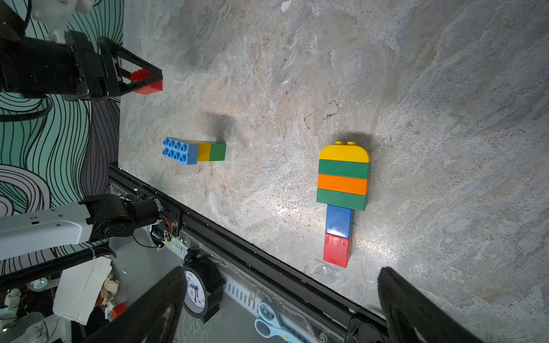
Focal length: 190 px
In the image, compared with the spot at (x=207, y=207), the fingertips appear lower.
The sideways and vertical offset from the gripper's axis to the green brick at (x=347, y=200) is 9 cm to the right and 6 cm down.
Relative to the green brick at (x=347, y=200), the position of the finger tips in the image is lower.
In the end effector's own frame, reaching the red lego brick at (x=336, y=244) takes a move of 8 cm to the right, 12 cm down and 13 cm forward.
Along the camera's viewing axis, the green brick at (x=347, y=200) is 25 cm out.
